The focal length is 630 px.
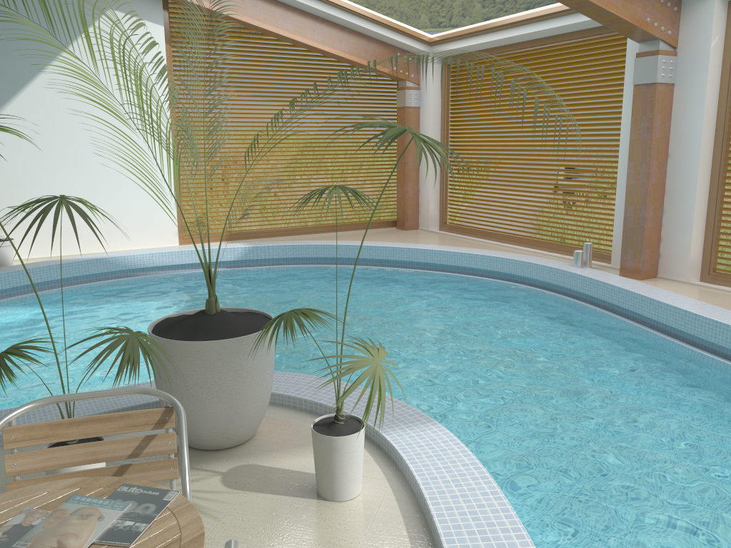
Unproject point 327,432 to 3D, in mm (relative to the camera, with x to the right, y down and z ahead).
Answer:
(-170, 709, 2825)

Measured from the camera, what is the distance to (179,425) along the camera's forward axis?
211 cm

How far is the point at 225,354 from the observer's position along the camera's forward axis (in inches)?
123

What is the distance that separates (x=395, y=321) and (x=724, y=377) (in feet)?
9.93

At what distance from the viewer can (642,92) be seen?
23.0ft

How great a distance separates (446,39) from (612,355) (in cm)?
659

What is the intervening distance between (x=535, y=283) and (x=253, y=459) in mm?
5707

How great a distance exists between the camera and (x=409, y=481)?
2988 mm

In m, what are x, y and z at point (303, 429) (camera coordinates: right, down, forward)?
(-0.35, 0.88, 3.58)

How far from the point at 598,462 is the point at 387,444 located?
1340mm

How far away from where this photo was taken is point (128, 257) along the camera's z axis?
28.9 ft

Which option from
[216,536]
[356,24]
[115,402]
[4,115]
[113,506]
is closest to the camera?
[113,506]

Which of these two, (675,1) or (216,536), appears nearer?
(216,536)

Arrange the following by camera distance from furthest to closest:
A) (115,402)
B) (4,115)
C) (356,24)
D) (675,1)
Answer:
(356,24) > (4,115) > (675,1) > (115,402)

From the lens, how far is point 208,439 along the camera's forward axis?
326cm

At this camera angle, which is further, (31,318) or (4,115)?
(4,115)

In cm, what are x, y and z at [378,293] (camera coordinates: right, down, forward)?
(16, 24, 787)

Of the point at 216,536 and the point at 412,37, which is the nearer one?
the point at 216,536

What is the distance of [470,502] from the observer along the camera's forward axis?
2696 millimetres

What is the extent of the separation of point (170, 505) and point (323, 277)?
24.0 feet

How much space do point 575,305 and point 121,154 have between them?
6.65 metres

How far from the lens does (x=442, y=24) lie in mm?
15628

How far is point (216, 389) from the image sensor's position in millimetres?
3144
